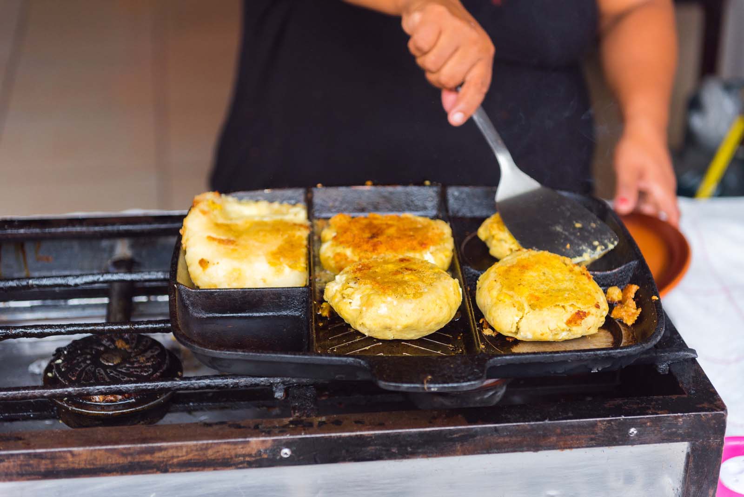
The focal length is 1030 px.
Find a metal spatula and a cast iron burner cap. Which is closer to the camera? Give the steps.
Metal spatula: at (542, 210), depth ~ 88.2 cm
Cast iron burner cap: at (112, 371), depth ~ 77.4 cm
Compare the depths: 77.4 < 88.2
Closer: cast iron burner cap
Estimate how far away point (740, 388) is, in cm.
86.1
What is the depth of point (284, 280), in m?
0.807
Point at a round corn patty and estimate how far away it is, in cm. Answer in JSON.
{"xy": [394, 297], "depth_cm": 74.9}
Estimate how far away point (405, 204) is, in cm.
93.1
